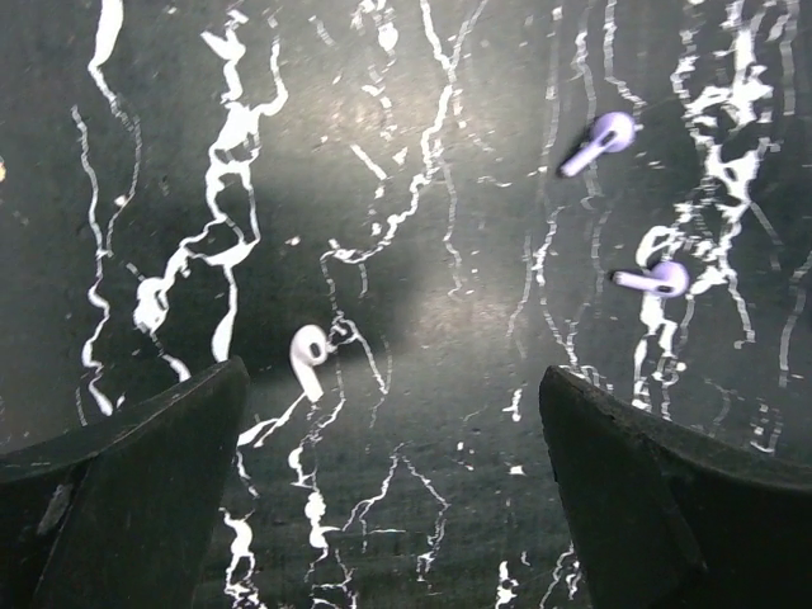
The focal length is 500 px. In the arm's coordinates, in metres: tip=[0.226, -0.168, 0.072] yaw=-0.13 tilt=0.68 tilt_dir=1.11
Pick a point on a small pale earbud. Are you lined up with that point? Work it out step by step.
Small pale earbud: pixel (308, 345)
Where the gripper would land if lowered straight down: (357, 322)
Error right in the image ≈ -0.020 m
Error up in the image ≈ -0.008 m
Image right, in the arm's axes = (cos(yaw), sin(yaw)) = (cos(-0.13), sin(-0.13)) = (0.992, -0.130)
Image up, in the arm's axes = (-sin(yaw), cos(yaw)) = (0.130, 0.992)
Move = error right × image right + error up × image up = -0.020 × (0.992, -0.130) + (-0.008) × (0.130, 0.992) = (-0.021, -0.005) m
Target = tip + move = (0.226, -0.168) + (-0.021, -0.005) = (0.205, -0.173) m
Length of the move = √((-0.021)² + (-0.005)²) = 0.022 m
Lined up (within 0.02 m)? 0.022 ≥ 0.02, so no
